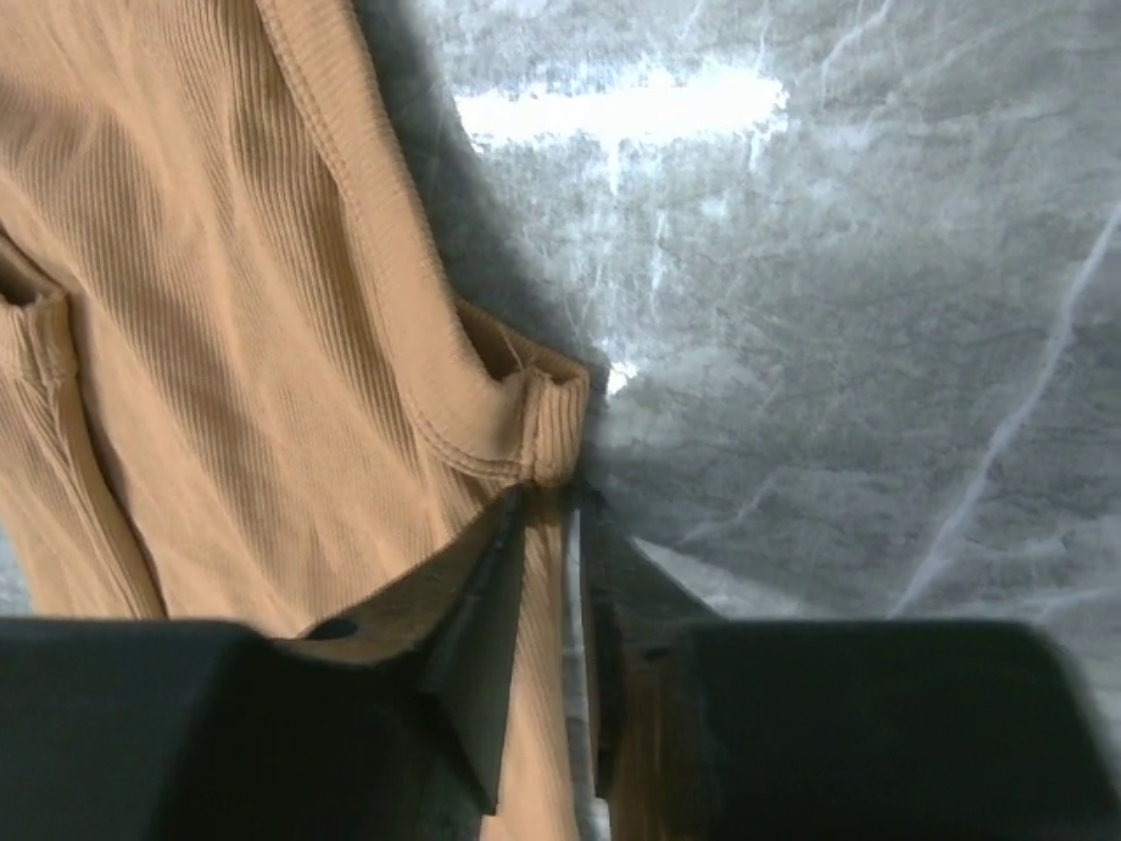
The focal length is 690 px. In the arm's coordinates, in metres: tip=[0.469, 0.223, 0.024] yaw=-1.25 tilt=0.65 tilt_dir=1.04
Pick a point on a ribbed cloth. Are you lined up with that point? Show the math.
Ribbed cloth: at (258, 410)
Spot straight below the gripper: (556, 496)
Error right in the picture ≈ -0.091 m
Error up in the picture ≈ 0.005 m
Picture right, in the arm's axes = (cos(yaw), sin(yaw)) = (cos(-1.25), sin(-1.25)) = (0.315, -0.949)
Picture up, in the arm's axes = (-sin(yaw), cos(yaw)) = (0.949, 0.315)
Move = error right * picture right + error up * picture up = -0.091 * (0.315, -0.949) + 0.005 * (0.949, 0.315) = (-0.024, 0.088) m
Target = tip + move = (0.469, 0.223) + (-0.024, 0.088) = (0.445, 0.311) m
Length of the move = sqrt((-0.024)^2 + 0.088^2) = 0.091 m
Lined up (within 0.02 m)? 0.091 >= 0.02, so no
